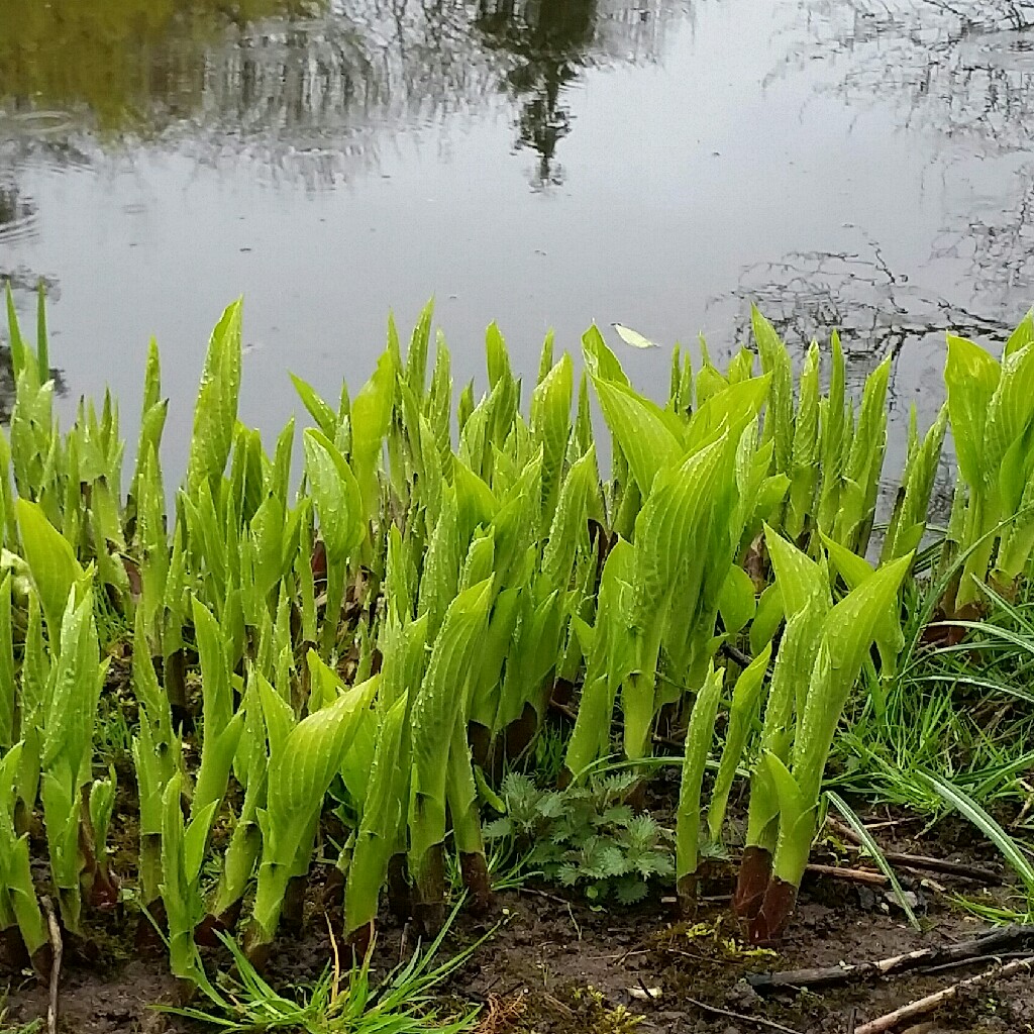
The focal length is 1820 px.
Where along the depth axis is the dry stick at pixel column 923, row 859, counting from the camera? about 4.2 feet
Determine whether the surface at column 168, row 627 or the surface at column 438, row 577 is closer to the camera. the surface at column 438, row 577
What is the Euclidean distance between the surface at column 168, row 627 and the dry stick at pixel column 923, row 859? about 1.9 feet
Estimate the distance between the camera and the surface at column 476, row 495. about 3.9 feet
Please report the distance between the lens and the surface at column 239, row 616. about 4.3 feet
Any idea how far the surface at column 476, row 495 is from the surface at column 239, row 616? about 0.7 feet
